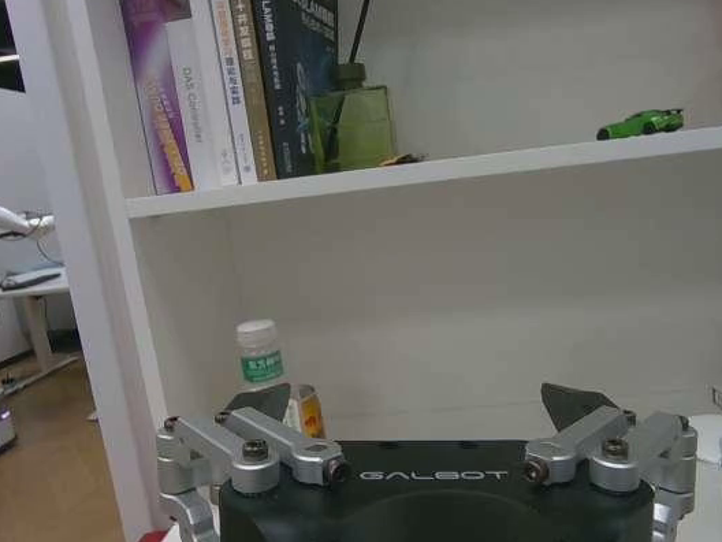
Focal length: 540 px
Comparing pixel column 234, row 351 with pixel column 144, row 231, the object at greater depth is pixel column 234, row 351.
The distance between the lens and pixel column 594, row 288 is 71 cm.
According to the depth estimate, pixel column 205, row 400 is 64 cm from the camera.
